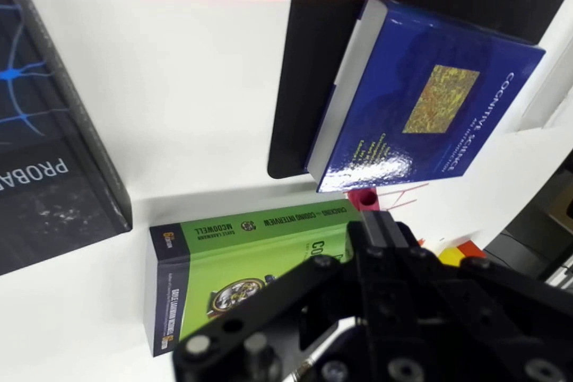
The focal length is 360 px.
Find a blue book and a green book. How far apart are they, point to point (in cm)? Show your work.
Blue book: at (431, 78), depth ≈ 35.2 cm
Green book: at (216, 256), depth ≈ 36.8 cm
Offset across the image ≈ 27.5 cm
Depth offset = 36.8 − 35.2 = 1.6 cm
Distance = √(offset across the image² + depth offset²) = √(27.5² + 1.6²) = 27.5 cm
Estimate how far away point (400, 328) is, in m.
0.083
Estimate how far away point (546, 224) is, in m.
2.818
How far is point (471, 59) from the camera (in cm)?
36.3
